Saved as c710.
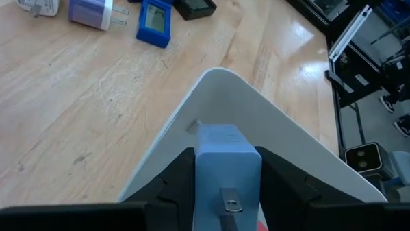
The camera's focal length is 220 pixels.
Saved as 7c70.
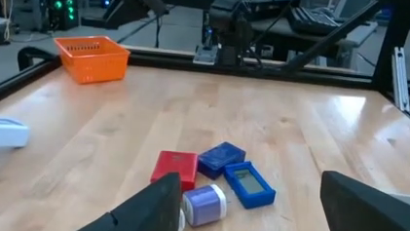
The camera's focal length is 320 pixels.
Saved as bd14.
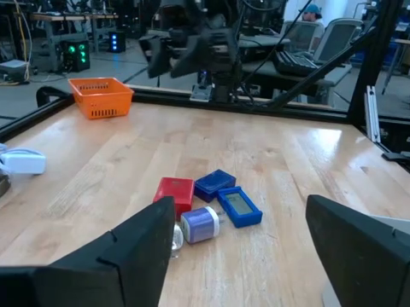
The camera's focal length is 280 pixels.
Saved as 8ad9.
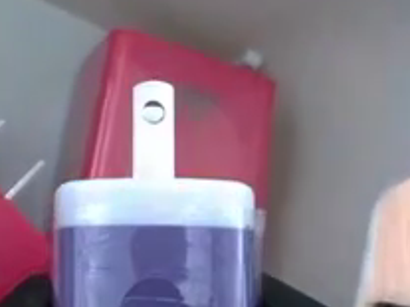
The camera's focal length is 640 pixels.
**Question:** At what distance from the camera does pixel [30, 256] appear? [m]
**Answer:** Around 0.120m.

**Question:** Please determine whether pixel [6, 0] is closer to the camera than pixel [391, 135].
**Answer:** No.

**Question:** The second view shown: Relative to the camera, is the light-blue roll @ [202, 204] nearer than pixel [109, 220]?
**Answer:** No.

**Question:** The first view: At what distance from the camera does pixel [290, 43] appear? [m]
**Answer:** Around 0.457m.

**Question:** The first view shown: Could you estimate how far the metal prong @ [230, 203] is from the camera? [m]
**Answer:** Around 0.086m.

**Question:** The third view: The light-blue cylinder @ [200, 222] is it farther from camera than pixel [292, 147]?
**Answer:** No.

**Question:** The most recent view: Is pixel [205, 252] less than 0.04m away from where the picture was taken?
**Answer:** No.

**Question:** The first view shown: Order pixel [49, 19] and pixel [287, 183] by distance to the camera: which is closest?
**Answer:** Pixel [287, 183].

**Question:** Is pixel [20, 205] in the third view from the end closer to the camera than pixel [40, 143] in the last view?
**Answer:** No.

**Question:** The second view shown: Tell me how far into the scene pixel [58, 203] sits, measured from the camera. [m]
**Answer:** Around 0.323m.

